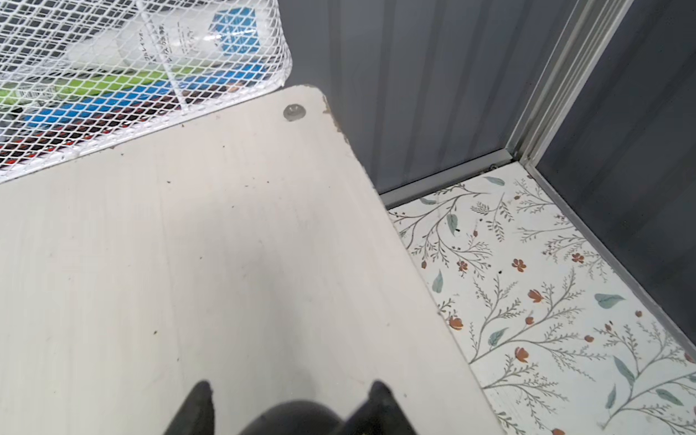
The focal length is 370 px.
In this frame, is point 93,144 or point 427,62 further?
point 427,62

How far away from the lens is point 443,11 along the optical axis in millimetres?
383

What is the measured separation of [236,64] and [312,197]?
9.1 centimetres

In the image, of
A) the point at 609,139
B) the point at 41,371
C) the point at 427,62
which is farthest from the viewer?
the point at 609,139

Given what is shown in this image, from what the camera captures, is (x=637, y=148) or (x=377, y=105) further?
(x=637, y=148)

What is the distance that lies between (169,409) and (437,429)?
0.089 m

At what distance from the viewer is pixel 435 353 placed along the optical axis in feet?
0.453

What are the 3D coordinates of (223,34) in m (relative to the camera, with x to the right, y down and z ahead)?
(-0.069, -0.096, 0.193)

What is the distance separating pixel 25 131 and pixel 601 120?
61.1 cm

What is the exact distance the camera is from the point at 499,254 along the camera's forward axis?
1.778 ft

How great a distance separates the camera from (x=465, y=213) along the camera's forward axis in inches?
22.54

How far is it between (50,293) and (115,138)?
8.1 centimetres

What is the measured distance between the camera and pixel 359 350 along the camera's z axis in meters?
0.137

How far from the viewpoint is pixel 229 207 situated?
0.166m

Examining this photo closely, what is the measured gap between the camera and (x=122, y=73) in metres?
0.198

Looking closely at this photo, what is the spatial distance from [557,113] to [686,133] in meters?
0.152

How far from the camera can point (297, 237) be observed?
0.159 metres

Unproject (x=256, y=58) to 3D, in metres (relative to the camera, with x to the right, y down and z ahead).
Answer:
(-0.053, -0.084, 0.201)

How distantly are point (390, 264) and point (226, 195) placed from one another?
0.080 meters

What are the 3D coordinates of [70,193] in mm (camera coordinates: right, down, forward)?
(-140, -11, 168)

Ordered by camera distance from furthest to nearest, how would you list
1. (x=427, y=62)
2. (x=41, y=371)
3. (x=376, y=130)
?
(x=376, y=130) → (x=427, y=62) → (x=41, y=371)

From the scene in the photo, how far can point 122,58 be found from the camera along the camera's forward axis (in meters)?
0.197

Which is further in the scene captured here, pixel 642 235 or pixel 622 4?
pixel 642 235
